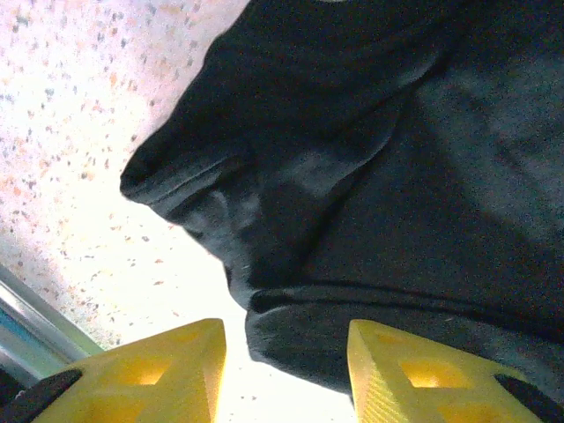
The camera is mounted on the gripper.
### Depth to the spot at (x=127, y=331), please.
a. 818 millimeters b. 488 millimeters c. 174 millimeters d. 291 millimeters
c

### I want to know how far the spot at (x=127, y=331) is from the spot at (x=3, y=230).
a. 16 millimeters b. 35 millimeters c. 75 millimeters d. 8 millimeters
c

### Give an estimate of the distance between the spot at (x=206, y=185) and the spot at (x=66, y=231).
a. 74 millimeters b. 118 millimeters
a

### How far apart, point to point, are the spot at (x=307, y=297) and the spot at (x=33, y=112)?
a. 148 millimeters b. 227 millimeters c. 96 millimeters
a

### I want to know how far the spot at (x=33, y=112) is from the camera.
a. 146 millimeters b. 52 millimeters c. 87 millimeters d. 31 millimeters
a

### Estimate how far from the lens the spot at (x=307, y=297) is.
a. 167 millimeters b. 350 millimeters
a

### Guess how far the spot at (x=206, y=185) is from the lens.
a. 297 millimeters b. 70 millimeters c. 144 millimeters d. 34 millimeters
c

